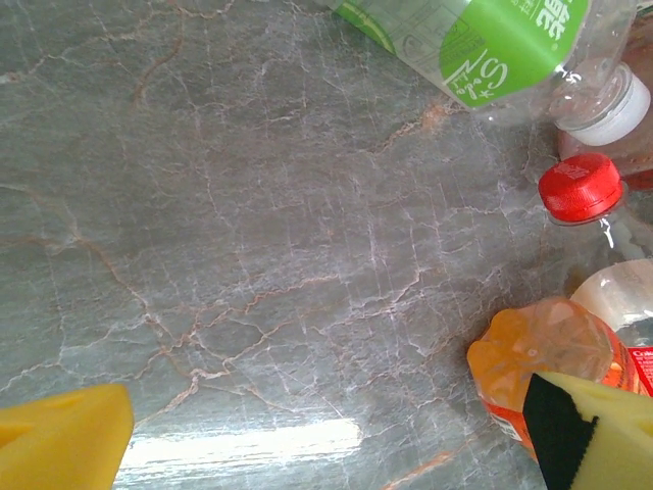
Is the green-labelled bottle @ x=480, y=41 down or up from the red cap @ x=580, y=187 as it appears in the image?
Up

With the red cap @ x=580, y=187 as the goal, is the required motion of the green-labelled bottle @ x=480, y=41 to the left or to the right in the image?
Right

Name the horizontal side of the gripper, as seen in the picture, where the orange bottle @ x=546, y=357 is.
Right

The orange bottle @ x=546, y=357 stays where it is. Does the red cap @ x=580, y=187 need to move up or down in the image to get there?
Down

